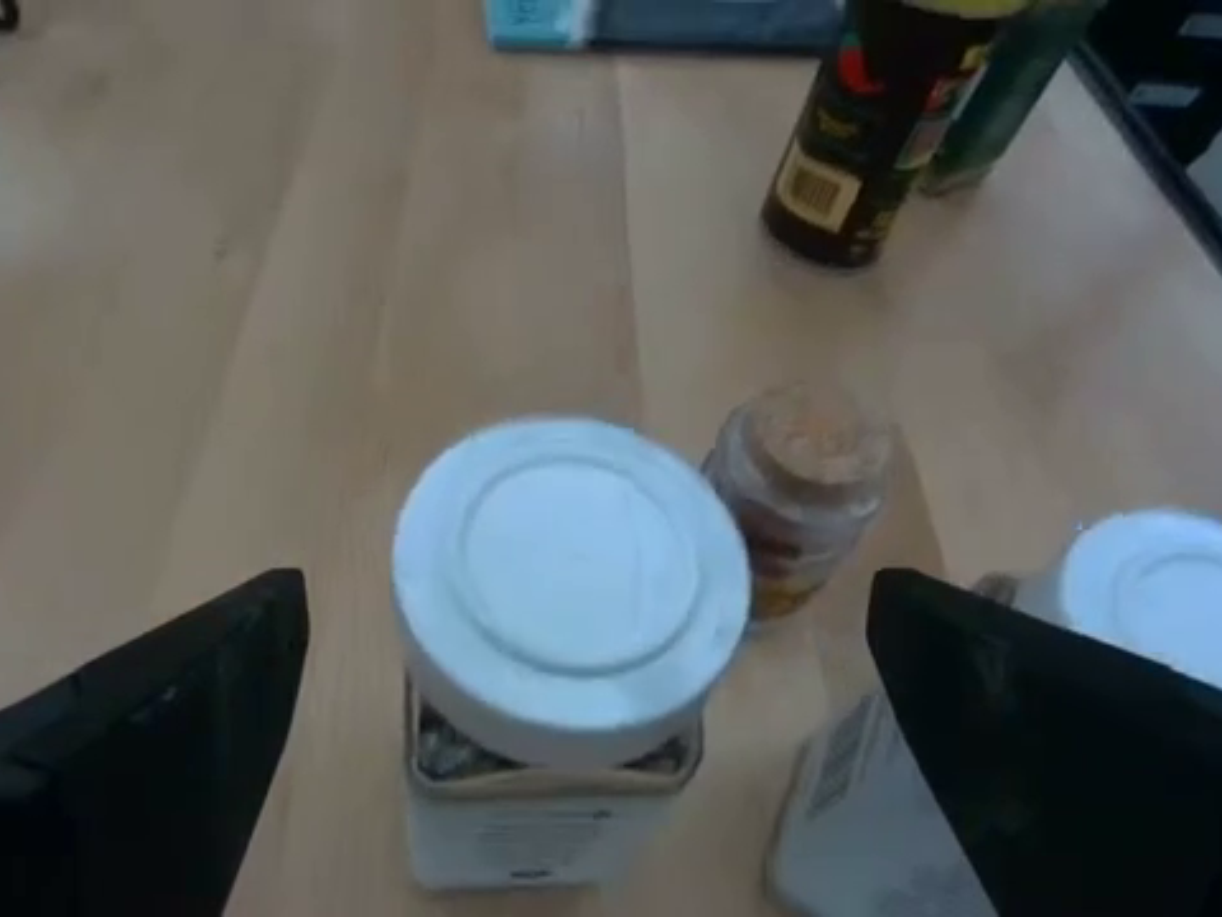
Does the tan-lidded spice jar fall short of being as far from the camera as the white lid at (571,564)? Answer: No.
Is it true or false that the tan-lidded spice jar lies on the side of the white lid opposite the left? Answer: True.
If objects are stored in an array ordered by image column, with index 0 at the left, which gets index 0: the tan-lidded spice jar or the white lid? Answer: The white lid.
